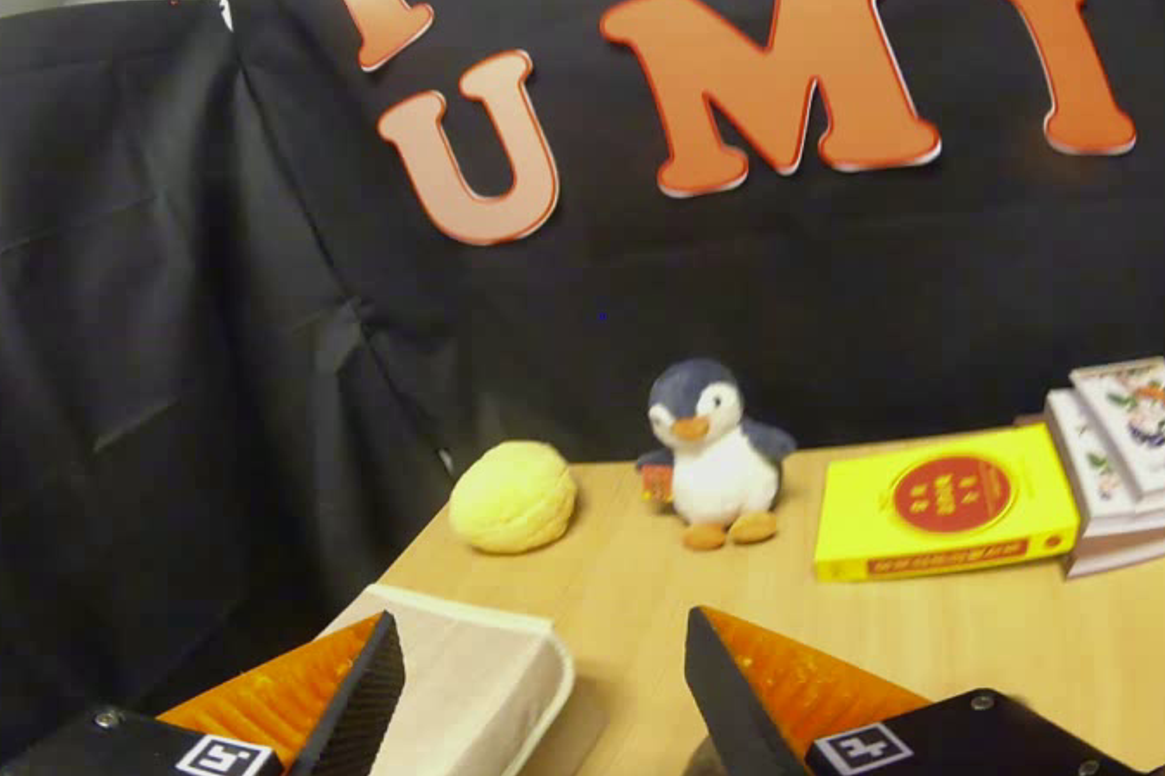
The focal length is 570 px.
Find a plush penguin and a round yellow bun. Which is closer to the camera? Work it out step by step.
Plush penguin: at (723, 453), depth ≈ 58.4 cm
Round yellow bun: at (515, 488), depth ≈ 66.3 cm
Comparison: 58.4 < 66.3
Answer: plush penguin
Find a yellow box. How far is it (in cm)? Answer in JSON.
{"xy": [953, 505], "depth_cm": 44.4}
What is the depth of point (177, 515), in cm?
75.5
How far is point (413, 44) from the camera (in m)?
0.734
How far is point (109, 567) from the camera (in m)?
0.627
